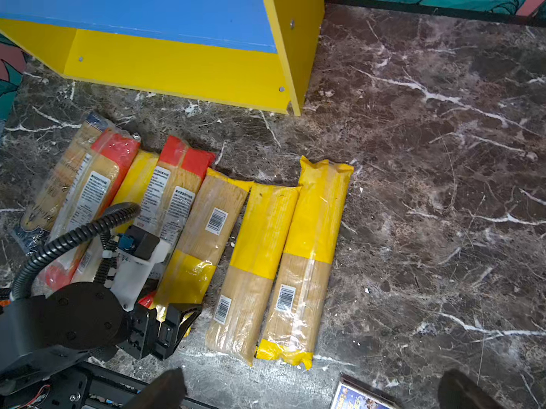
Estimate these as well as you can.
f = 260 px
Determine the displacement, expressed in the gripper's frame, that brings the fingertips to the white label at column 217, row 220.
Left 156mm, down 83mm, forward 330mm.
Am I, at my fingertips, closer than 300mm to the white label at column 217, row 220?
No.
